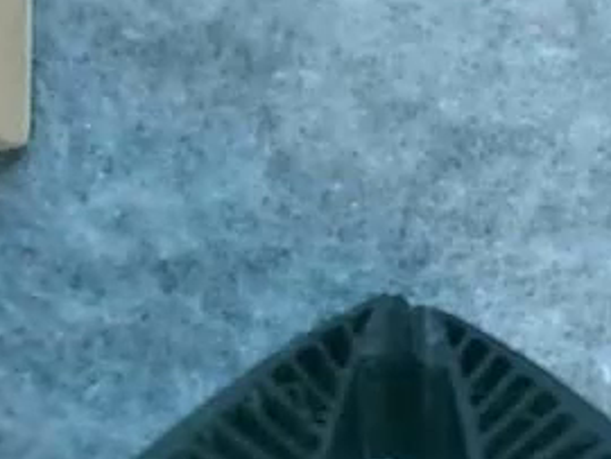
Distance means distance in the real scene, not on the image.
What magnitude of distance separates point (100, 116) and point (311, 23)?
3.2 cm

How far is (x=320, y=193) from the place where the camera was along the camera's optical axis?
139 millimetres

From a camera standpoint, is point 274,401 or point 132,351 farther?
point 132,351

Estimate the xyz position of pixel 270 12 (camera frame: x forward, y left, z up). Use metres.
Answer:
(0.141, 0.005, 0.030)

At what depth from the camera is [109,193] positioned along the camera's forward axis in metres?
0.147

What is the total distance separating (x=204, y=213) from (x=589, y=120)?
0.175 feet

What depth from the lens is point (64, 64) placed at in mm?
149

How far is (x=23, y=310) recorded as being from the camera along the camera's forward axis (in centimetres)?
14.9

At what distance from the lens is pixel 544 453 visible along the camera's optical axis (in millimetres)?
97

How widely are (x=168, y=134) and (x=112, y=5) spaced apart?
0.067ft

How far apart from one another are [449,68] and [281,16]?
0.080 ft

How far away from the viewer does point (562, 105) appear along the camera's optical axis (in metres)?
0.130

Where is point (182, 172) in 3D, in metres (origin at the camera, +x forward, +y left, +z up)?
(0.144, 0.017, 0.008)

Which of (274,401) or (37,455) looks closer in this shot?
(274,401)

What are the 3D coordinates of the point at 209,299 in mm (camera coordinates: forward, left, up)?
(142, 13, -9)

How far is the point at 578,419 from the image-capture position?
0.101 m

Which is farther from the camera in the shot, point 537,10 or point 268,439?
point 537,10

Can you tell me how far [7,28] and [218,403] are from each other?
0.067 m

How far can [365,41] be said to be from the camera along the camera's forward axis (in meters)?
0.137

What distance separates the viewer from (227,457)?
0.336ft
